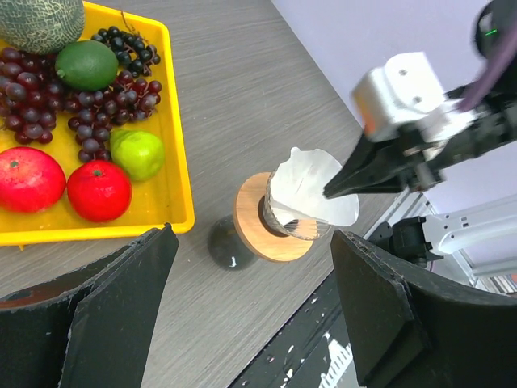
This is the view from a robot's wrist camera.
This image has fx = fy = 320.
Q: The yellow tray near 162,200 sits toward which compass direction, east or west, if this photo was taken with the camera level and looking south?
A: East.
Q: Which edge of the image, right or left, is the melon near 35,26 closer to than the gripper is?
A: Left.
